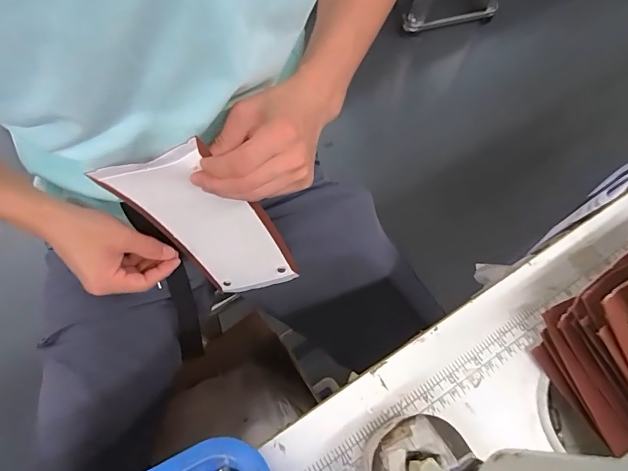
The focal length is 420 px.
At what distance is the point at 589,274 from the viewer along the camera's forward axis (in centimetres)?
37.6

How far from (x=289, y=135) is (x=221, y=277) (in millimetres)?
246

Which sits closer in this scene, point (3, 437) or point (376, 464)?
point (376, 464)

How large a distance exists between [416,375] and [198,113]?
0.896 ft

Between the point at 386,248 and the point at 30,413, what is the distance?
1.198 meters

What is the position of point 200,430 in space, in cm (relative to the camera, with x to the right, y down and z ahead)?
(-21.2, 36.2, 76.6)

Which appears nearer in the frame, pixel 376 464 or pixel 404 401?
pixel 376 464

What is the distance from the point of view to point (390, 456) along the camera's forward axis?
10.83 inches

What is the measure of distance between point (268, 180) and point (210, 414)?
0.602 meters

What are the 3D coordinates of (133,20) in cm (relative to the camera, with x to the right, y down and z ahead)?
(-10.2, -12.2, 23.5)

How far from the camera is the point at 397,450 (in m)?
0.278

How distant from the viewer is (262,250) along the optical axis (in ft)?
1.612

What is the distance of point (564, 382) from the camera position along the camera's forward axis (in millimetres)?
332

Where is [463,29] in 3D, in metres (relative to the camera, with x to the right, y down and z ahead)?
(0.505, -0.702, 1.477)

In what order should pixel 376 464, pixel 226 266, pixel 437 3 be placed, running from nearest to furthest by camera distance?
pixel 376 464, pixel 226 266, pixel 437 3

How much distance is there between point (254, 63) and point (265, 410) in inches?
25.48

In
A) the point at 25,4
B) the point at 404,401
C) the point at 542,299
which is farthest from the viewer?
the point at 542,299

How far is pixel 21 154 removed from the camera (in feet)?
1.434

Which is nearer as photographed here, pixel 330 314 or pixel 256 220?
pixel 256 220

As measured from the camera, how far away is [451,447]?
0.282 metres

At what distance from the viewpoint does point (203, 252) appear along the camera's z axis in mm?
484

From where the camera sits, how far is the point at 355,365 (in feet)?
1.705

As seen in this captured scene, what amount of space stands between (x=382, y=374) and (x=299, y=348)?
0.662 m
